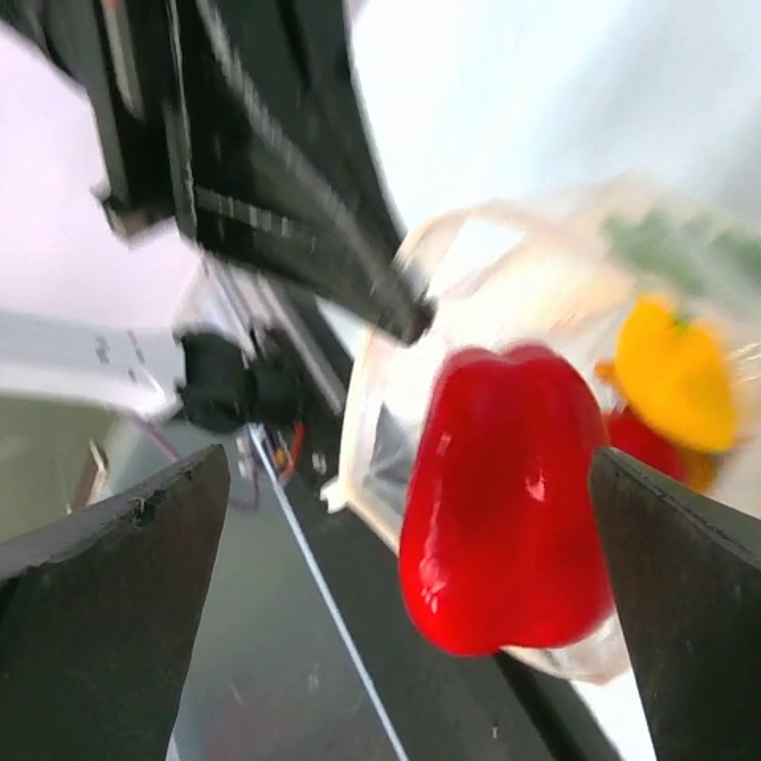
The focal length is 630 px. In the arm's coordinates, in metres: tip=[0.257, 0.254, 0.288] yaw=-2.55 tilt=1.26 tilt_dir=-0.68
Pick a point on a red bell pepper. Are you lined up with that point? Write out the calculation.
Red bell pepper: pixel (500, 550)
Going straight down, the gripper lands at: (539, 469)
Gap right in the image ~ -0.010 m
Gap up in the image ~ -0.024 m
Image right, in the arm's axes = (cos(yaw), sin(yaw)) = (cos(-2.55), sin(-2.55)) = (-0.830, -0.558)
Image up, in the arm's axes = (-sin(yaw), cos(yaw)) = (0.558, -0.830)
Move = gap right * image right + gap up * image up = -0.010 * (-0.830, -0.558) + (-0.024) * (0.558, -0.830) = (-0.005, 0.026) m
New position = tip + move = (0.257, 0.254) + (-0.005, 0.026) = (0.252, 0.280) m
Length of the move = sqrt((-0.005)**2 + 0.026**2) = 0.026 m
Lined up (within 0.02 m)? 0.026 >= 0.02, so no
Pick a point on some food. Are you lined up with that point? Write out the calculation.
Food: pixel (673, 376)
Going straight down, the gripper lands at: (539, 469)
Gap right in the image ~ -0.006 m, after correcting for the viewing angle (in raw pixels, the point is right of the landing spot)
Gap up in the image ~ 0.057 m
Image right, in the arm's axes = (cos(yaw), sin(yaw)) = (cos(-2.55), sin(-2.55)) = (-0.830, -0.558)
Image up, in the arm's axes = (-sin(yaw), cos(yaw)) = (0.558, -0.830)
Move = gap right * image right + gap up * image up = -0.006 * (-0.830, -0.558) + 0.057 * (0.558, -0.830) = (0.037, -0.044) m
New position = tip + move = (0.257, 0.254) + (0.037, -0.044) = (0.294, 0.210) m
Length of the move = sqrt(0.037**2 + (-0.044)**2) = 0.057 m
Lined up (within 0.02 m)? 0.057 >= 0.02, so no
